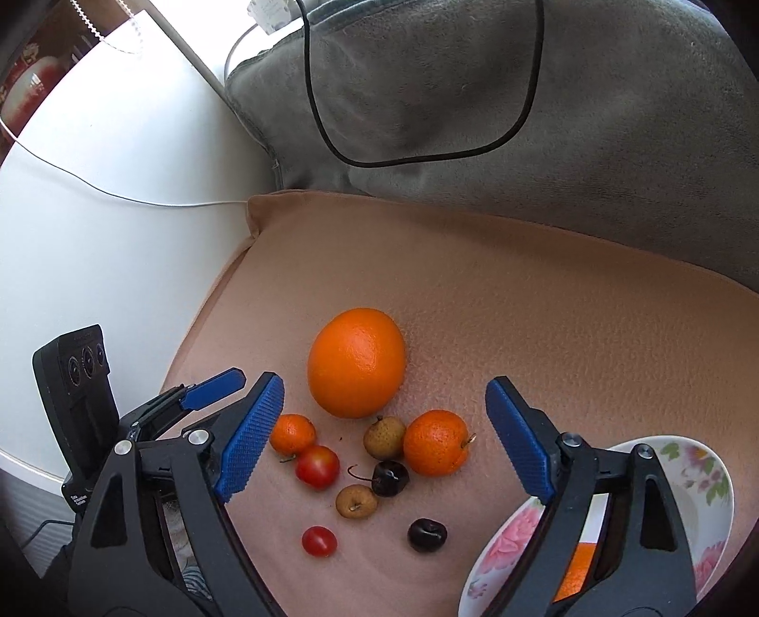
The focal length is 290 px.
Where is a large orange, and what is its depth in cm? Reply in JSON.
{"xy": [356, 363], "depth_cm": 16.7}
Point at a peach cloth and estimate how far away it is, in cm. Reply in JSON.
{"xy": [545, 309], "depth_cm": 17.7}
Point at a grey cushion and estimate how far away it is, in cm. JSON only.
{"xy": [522, 95], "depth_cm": 11.4}
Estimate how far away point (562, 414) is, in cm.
14.2
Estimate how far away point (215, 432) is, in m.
0.070
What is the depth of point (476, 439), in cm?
16.0
